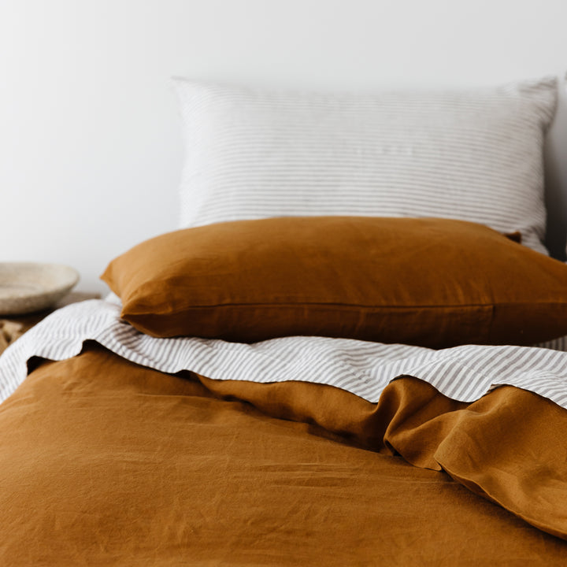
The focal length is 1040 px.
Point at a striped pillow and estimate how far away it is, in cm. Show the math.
Position in the image: (366, 156)
Edges: (187, 153), (539, 156)
Apparent size = √((539 - 187)² + (156 - 153)²) = 352 px
Real size ≈ 66.0 cm
Depth = focal length · real size / apparent size = 1040 · 66.0 / 352 = 195.0 cm
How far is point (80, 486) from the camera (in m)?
1.221
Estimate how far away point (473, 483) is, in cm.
121.8
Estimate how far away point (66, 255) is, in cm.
232.4
